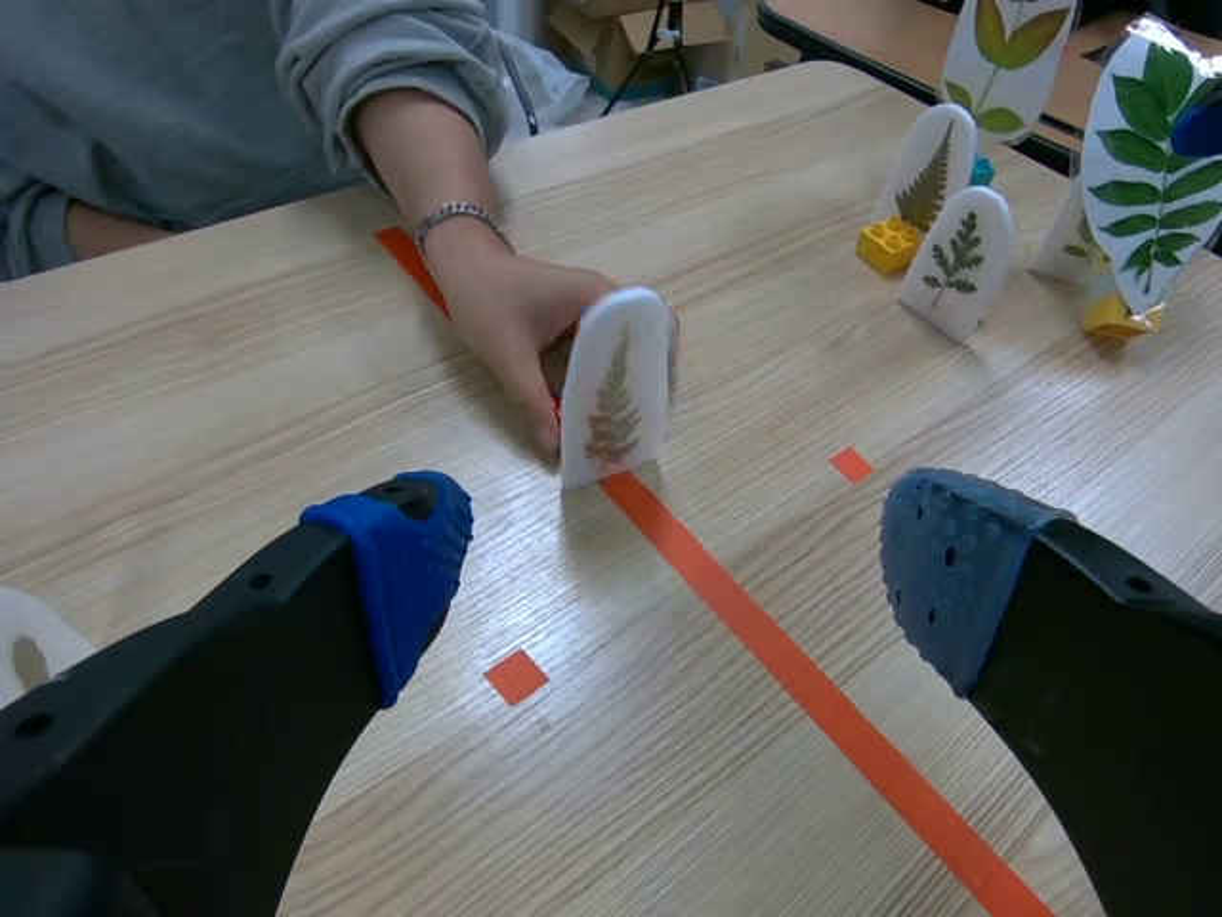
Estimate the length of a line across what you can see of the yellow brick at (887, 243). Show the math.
Actual span: about 4.0 cm
Endpoints: (875, 268), (899, 220)
Span in pixels = sqrt((899 - 875)^2 + (268 - 220)^2) = 54 px
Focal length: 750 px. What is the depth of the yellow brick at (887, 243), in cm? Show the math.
Distance from the camera = focal length * actual span / span in pixels = 750 * 4.0 / 54 = 55.6 cm
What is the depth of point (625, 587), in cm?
35.5
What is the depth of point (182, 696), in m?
0.070
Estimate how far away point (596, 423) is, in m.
0.347
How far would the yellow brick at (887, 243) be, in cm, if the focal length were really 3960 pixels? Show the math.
Distance from the camera = focal length * actual span / span in pixels = 3960 * 4.0 / 54 = 293.3 cm
